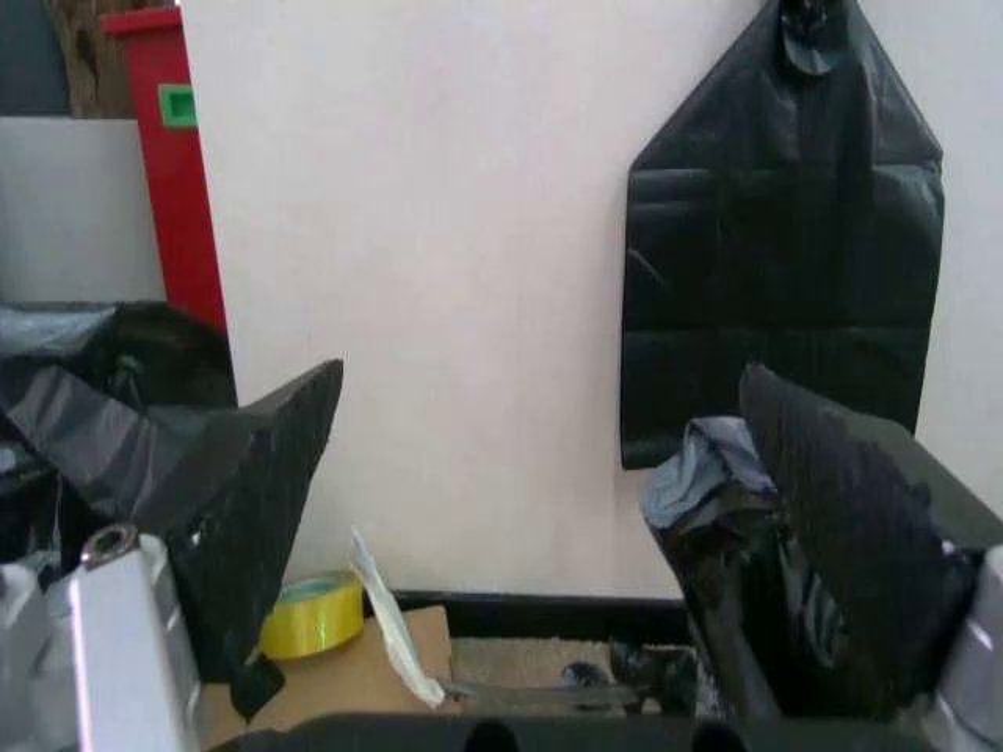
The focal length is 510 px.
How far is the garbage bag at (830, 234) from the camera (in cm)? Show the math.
Real size ≈ 30.4 cm
Edge pixels: (626, 234), (941, 234)
Size in the image = 941 - 626 = 315 px
Distance from the camera = focal length * real size / size in the image = 510 * 30.4 / 315 = 49.2 cm
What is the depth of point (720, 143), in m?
0.47
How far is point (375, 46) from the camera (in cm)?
49.7
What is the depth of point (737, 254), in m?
0.50
